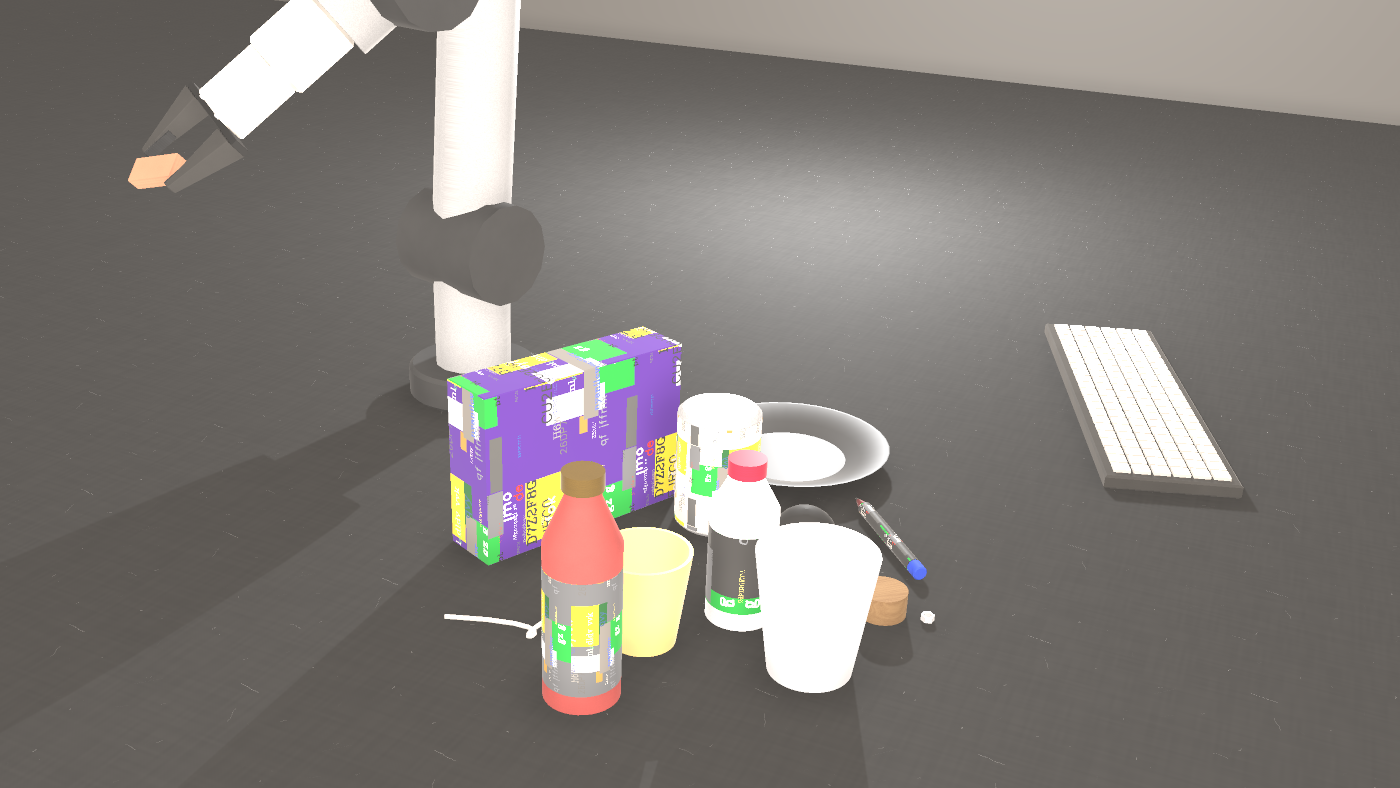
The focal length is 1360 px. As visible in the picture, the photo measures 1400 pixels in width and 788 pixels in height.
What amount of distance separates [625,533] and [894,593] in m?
0.221

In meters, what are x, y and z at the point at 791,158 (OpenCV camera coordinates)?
(0.171, -0.440, 2.538)

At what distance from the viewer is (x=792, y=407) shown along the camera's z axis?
1420 millimetres

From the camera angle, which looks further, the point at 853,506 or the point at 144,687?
the point at 853,506

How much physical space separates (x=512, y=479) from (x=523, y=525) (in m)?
0.048

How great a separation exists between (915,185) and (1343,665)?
1461 mm

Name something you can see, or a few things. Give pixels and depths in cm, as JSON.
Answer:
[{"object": "bottle", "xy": [737, 541], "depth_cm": 102.7}, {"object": "plate", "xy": [818, 445], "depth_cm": 136.8}]

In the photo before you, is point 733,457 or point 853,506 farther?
point 853,506

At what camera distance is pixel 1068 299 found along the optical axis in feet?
6.032

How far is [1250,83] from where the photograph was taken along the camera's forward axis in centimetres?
316.8

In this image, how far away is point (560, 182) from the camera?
2308mm

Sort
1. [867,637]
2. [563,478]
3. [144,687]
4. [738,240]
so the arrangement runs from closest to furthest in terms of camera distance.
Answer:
[563,478]
[144,687]
[867,637]
[738,240]

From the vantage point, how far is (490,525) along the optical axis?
1.121m

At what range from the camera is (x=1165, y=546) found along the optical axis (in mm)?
1211

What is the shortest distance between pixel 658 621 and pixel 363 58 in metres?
2.661

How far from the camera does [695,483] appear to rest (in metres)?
1.175

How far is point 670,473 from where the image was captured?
1.249 meters

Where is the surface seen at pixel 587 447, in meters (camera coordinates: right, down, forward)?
(-0.097, 0.046, 1.167)
